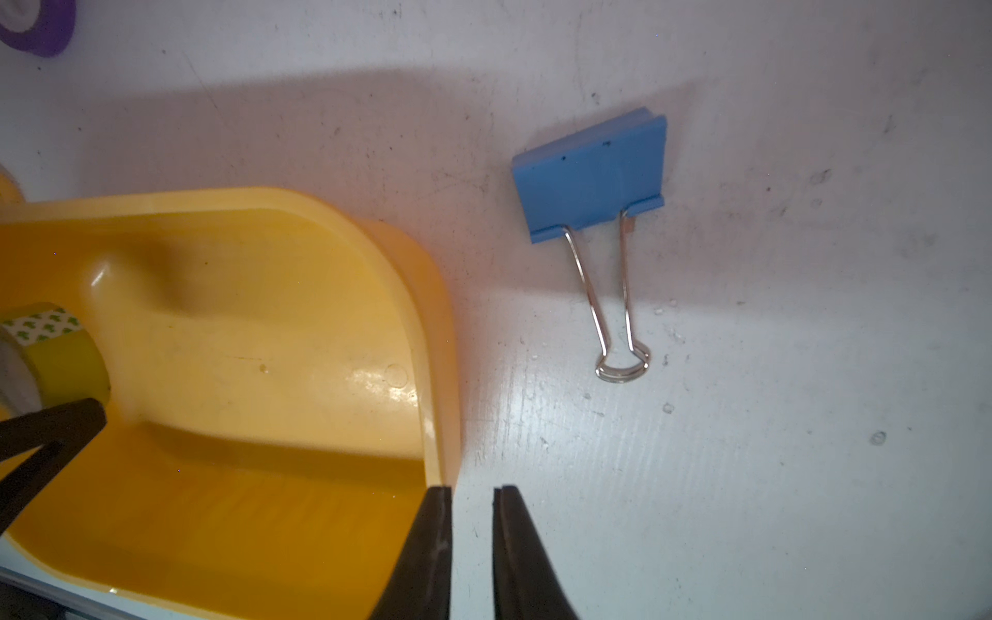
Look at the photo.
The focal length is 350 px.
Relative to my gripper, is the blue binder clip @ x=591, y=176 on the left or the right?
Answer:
right
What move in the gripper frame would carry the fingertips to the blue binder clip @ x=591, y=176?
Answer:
right: 3.7 centimeters, up: 7.2 centimeters and forward: 6.7 centimeters
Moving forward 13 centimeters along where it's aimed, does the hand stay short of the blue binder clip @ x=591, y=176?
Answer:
no
